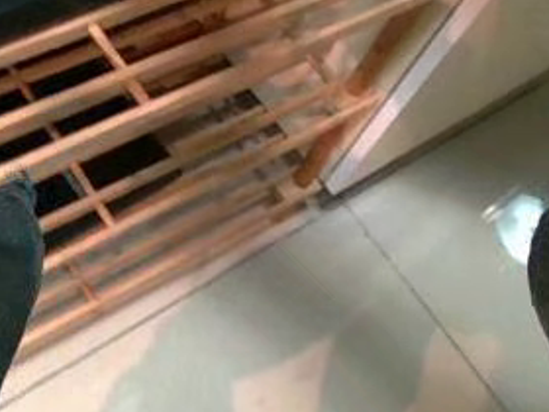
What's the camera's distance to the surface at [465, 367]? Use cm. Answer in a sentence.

The camera is 96.3 centimetres from the surface at [465, 367].

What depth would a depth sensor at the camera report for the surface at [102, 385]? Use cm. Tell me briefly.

82.9 centimetres.

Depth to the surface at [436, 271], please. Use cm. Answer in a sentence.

It's about 99.9 centimetres away.

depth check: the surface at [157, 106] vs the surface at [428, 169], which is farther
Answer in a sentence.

The more distant is the surface at [428, 169].

